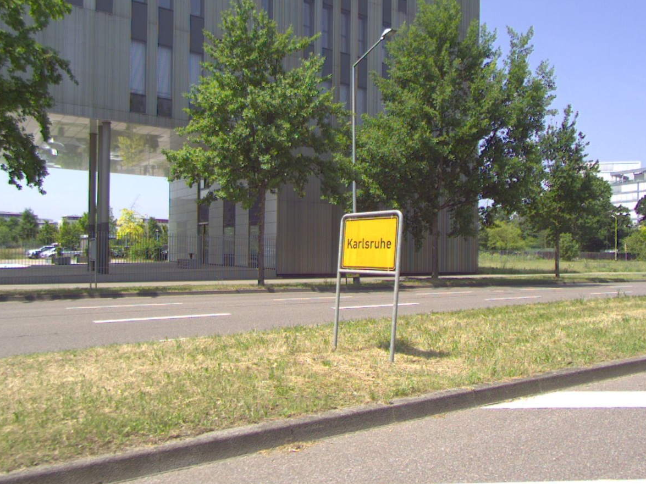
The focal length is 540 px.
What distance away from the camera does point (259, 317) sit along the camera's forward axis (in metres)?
11.1

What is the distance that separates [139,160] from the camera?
3716cm

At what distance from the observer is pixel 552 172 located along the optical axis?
31.8m

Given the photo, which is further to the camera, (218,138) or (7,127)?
(218,138)

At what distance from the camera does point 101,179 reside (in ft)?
80.8

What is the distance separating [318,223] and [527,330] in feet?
75.5

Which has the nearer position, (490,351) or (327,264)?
(490,351)

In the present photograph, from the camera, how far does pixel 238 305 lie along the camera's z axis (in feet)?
43.5

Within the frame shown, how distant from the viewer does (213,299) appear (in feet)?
49.5

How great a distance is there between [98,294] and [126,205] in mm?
37842

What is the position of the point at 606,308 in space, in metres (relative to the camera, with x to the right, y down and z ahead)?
(5.66, 1.29, 11.26)

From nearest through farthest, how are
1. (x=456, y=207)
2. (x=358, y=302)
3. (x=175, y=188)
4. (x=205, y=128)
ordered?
(x=358, y=302) < (x=205, y=128) < (x=456, y=207) < (x=175, y=188)

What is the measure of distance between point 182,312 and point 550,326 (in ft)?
23.9

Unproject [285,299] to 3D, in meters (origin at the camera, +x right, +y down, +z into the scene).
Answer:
(-1.06, 1.54, 15.09)

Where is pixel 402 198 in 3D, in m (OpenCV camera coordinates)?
(4.30, -2.33, 30.08)

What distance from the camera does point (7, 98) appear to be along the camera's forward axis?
1597 cm

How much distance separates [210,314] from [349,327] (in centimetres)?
416

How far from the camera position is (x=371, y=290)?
19.4 metres

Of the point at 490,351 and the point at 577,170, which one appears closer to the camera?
the point at 490,351

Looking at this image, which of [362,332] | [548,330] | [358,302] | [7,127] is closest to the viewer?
[362,332]

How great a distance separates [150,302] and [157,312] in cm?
190

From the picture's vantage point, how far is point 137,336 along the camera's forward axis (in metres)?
8.44

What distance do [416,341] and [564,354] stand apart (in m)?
1.74
